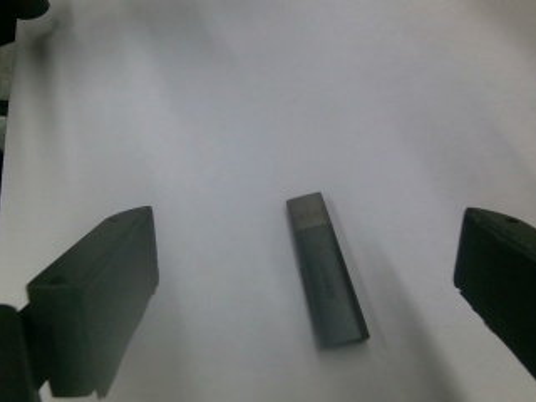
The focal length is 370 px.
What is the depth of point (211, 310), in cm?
14.6
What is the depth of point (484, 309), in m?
0.08
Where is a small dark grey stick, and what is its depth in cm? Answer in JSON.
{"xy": [329, 273], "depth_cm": 13.9}
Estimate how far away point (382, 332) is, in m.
0.13
